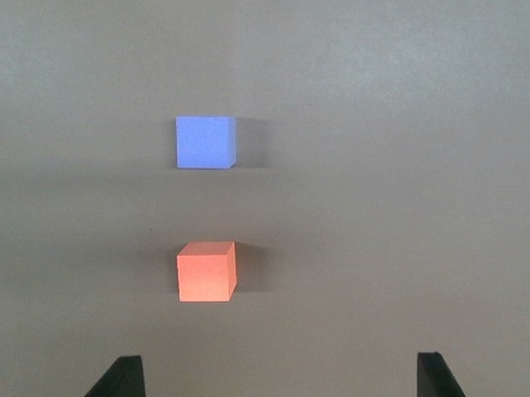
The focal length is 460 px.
Does the blue block located at x=206, y=138 have to be pushed rightward to align with the gripper, assuming the gripper remains in place? Write 1 for yes and 0 for no.

1

Compared with the gripper, is the orange block located at x=206, y=263 farther left? Write 1 for yes and 0 for no.

1

In screen terms, is the orange block located at x=206, y=263 up or down from the blue block located at x=206, y=138?

down

Will moving the gripper forward by 23cm overshoot the blue block located at x=206, y=138 at the fingertips? Write 1 for yes and 0 for no.

0

